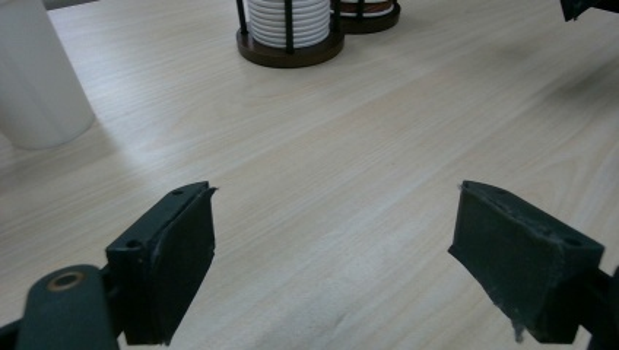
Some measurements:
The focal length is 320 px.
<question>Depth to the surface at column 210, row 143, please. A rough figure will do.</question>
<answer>21 centimetres</answer>
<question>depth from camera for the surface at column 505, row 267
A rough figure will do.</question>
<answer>8 centimetres</answer>
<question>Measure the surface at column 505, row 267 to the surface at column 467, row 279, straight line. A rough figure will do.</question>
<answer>8 centimetres</answer>
